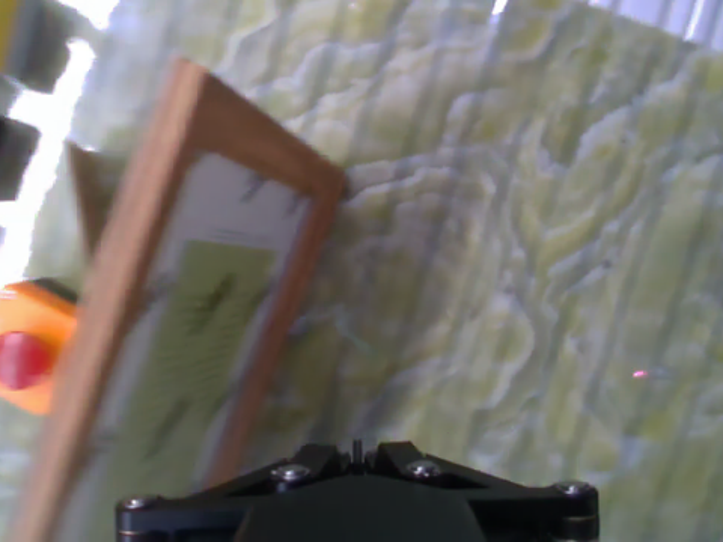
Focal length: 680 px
Q1. distance from camera to the spot at pixel column 660, row 35, in inches? Leave out the unit.
A1. 20.7

Q2. At what distance from the camera does the spot at pixel column 140, row 456 appear, in inches? Leave out the unit.
A2. 14.3

Q3. What is the Euclidean distance between the spot at pixel column 160, row 325 and the spot at pixel column 140, row 456, in inches? Leave out the unit.
A3. 3.3

